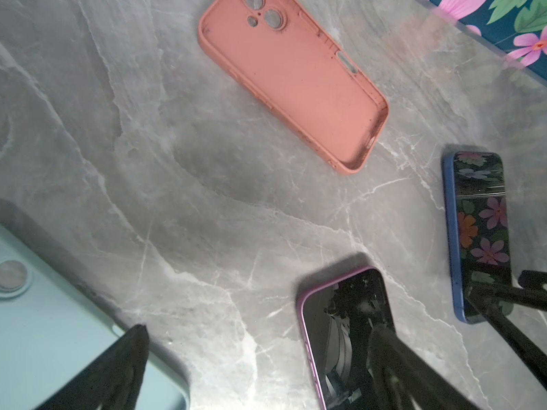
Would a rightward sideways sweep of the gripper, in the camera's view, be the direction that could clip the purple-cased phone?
Yes
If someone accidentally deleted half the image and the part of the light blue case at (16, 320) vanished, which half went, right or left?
Left
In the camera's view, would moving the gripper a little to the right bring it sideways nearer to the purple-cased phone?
Yes
